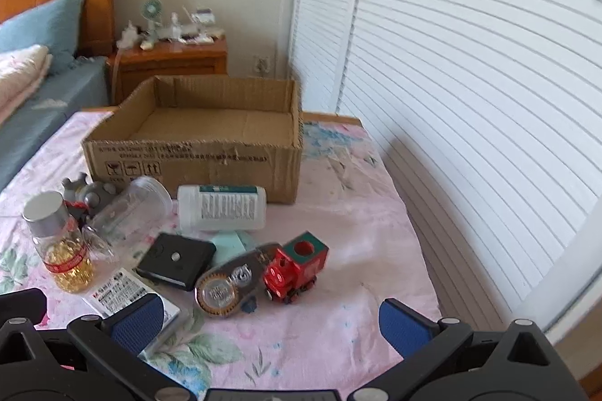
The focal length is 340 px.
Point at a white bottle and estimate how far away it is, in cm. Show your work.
Pixel: (207, 207)
Edges: (178, 208), (265, 208)
Span in the image = 265 − 178 = 87 px
True span ≈ 8.2 cm
Depth = focal length × true span ÷ span in the image = 340 × 8.2 ÷ 87 = 32.0 cm
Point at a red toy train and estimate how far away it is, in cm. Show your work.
Pixel: (297, 262)
Edges: (277, 299), (313, 235)
Span in the image = √((313 − 277)² + (299 − 235)²) = 73 px
True span ≈ 6.2 cm
Depth = focal length × true span ÷ span in the image = 340 × 6.2 ÷ 73 = 28.9 cm
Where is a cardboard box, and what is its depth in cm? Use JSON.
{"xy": [212, 128], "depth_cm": 50.1}
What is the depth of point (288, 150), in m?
0.341
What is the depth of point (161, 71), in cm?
116.2
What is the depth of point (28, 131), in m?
0.697
